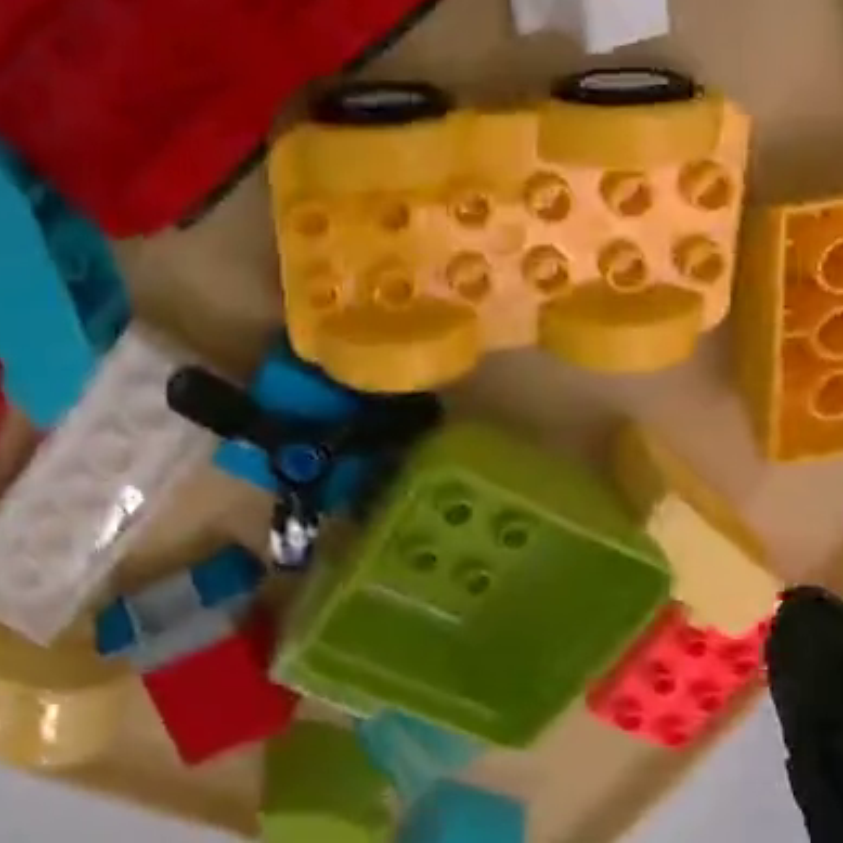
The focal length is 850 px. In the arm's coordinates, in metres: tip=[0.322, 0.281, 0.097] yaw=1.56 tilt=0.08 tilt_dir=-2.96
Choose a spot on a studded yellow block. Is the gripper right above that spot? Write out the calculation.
Studded yellow block: pixel (510, 232)
Going straight down, the gripper lands at: (370, 346)
Gap right in the picture ≈ 0.029 m
Gap up in the picture ≈ 0.022 m
Picture right, in the arm's axes = (cos(yaw), sin(yaw)) = (cos(1.56), sin(1.56)) = (0.011, 1.000)
Picture up, in the arm's axes = (-sin(yaw), cos(yaw)) = (-1.000, 0.011)
Move = gap right × picture right + gap up × picture up = 0.029 × (0.011, 1.000) + 0.022 × (-1.000, 0.011) = (-0.022, 0.029) m
New position = tip + move = (0.322, 0.281) + (-0.022, 0.029) = (0.300, 0.310) m
Distance to move = √((-0.022)² + 0.029²) = 0.036 m
Lined up (within 0.02 m)? 0.036 ≥ 0.02, so no
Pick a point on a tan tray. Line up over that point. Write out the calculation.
Tan tray: pixel (766, 31)
Going straight down, the gripper lands at: (370, 346)
Gap right in the picture ≈ 0.084 m
Gap up in the picture ≈ 0.060 m
Picture right, in the arm's axes = (cos(yaw), sin(yaw)) = (cos(1.56), sin(1.56)) = (0.011, 1.000)
Picture up, in the arm's axes = (-sin(yaw), cos(yaw)) = (-1.000, 0.011)
Move = gap right × picture right + gap up × picture up = 0.084 × (0.011, 1.000) + 0.060 × (-1.000, 0.011) = (-0.059, 0.085) m
New position = tip + move = (0.322, 0.281) + (-0.059, 0.085) = (0.263, 0.366) m
Distance to move = √((-0.059)² + 0.085²) = 0.103 m
Lined up already (within 0.02 m)? 0.103 ≥ 0.02, so no
